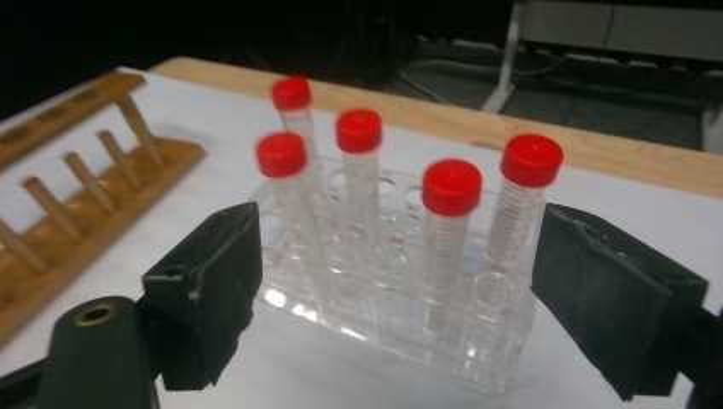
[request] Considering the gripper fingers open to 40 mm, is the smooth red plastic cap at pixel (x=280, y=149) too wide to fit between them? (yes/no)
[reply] No
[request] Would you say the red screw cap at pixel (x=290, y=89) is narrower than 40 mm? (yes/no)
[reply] Yes
